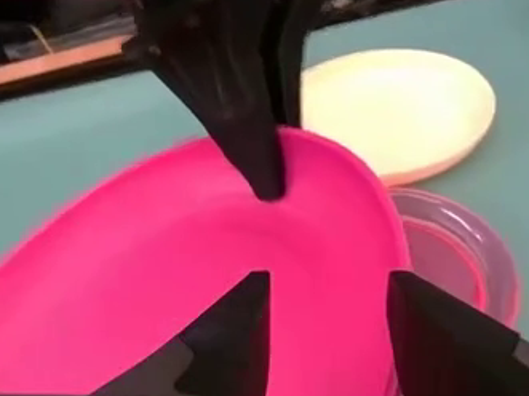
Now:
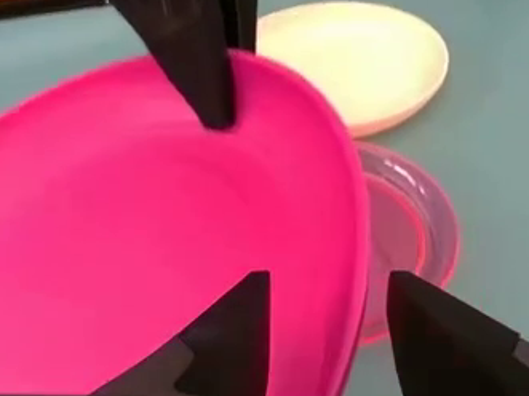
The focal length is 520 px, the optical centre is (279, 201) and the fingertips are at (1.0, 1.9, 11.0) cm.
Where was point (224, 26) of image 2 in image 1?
[272, 106]
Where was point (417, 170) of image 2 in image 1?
[470, 213]
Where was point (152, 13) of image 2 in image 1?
[210, 103]
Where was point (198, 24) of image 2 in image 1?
[254, 106]
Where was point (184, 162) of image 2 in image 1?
[240, 228]
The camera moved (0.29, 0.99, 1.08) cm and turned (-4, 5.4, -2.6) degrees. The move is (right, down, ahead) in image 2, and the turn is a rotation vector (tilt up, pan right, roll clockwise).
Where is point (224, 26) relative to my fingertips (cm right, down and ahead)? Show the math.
In image 1: (272, 106)
Lens distortion: small
With the camera's turn undone = (272, 106) rotated by (4, -5.4, 2.6) degrees = (228, 66)
Shift in y = 66 - 26 = 40 px
Pixels from centre = 66 - 201 = -135 px
Depth = (focal length × move down - pixels from centre × move ahead) / shift = (520 × 0.99 - (-135) × 1.08) / 40 = (514.8 - (-145.8)) / 40 = 660.6 / 40 = 16.5 cm
Right of the camera = (x - centre x) × depth / focal length = (224 - 279) × 16.5 / 520 = -1.7 cm
Down from the camera = (y - centre y) × depth / focal length = (26 - 201) × 16.5 / 520 = -5.6 cm
Offset = (right, down, depth) - fingertips = (-1.7, -5.6, 16.5) - (1.0, 1.9, 11.0) = (-2.7, -7.5, 5.5) cm
Would closing now pinch that exact spot? no
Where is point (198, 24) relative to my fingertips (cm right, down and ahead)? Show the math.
In image 1: (254, 106)
Lens distortion: small
With the camera's turn undone = (254, 106) rotated by (4, -5.4, 2.6) degrees = (209, 65)
Shift in y = 65 - 24 = 41 px
Pixels from centre = 65 - 201 = -136 px
Depth = (focal length × move down - pixels from centre × move ahead) / shift = (520 × 0.99 - (-136) × 1.08) / 41 = (514.8 - (-146.88)) / 41 = 661.68 / 41 = 16.1 cm
Right of the camera = (x - centre x) × depth / focal length = (198 - 279) × 16.1 / 520 = -2.5 cm
Down from the camera = (y - centre y) × depth / focal length = (24 - 201) × 16.1 / 520 = -5.5 cm
Offset = (right, down, depth) - fingertips = (-2.5, -5.5, 16.1) - (1.0, 1.9, 11.0) = (-3.5, -7.4, 5.1) cm
Would closing now pinch that exact spot? no
